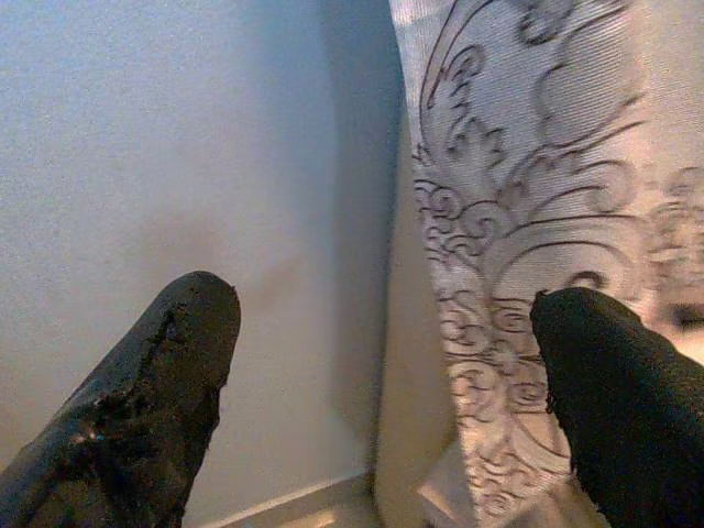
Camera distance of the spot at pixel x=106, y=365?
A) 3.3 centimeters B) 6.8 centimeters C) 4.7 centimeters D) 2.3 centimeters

B

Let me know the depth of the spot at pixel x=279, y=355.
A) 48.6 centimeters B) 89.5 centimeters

A

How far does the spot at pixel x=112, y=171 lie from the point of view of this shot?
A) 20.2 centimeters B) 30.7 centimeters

B

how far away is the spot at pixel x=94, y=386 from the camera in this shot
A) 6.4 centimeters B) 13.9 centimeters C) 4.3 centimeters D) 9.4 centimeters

A

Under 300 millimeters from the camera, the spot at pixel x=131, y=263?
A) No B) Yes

A

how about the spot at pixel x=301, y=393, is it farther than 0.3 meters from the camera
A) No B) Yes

B

